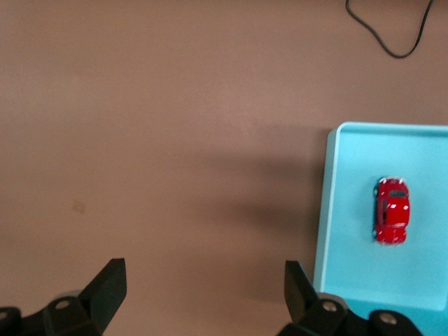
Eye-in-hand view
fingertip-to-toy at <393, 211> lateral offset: 27.4 cm to the right
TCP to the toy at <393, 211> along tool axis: 25.0 cm
